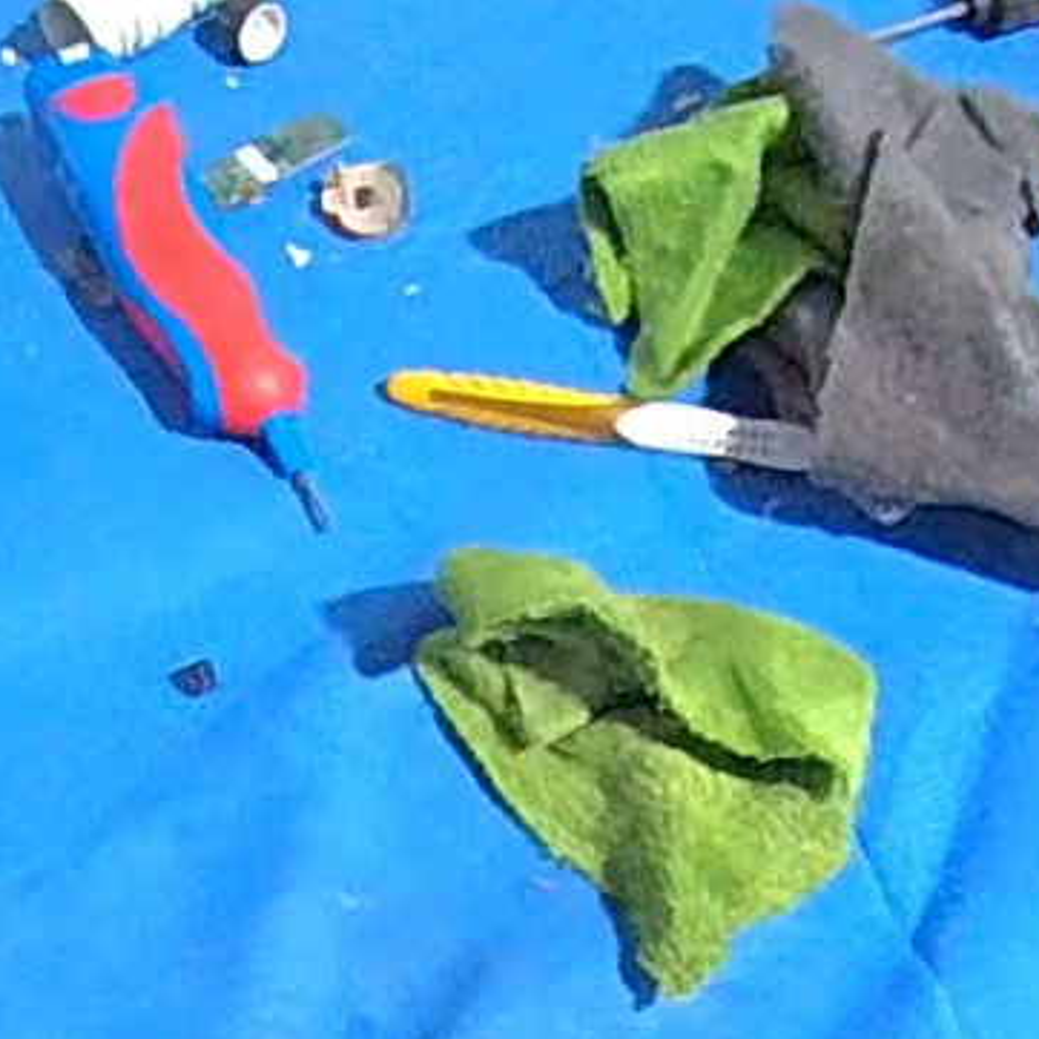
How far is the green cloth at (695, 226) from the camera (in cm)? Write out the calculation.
Opposite edges: (596, 293), (833, 194)
Real size ~ 6.7 cm
Size in pixels = sqrt((833 - 596)**2 + (293 - 194)**2) = 257 px
Focal length ~ 1630 px
Depth = focal length * real size / size in pixels = 1630 * 6.7 / 257 = 42.5 cm
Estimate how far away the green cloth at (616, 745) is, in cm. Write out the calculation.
Opposite edges: (468, 547), (767, 919)
Real size ~ 10.5 cm
Size in pixels = sqrt((767 - 468)**2 + (919 - 547)**2) = 477 px
Depth = focal length * real size / size in pixels = 1630 * 10.5 / 477 = 35.9 cm
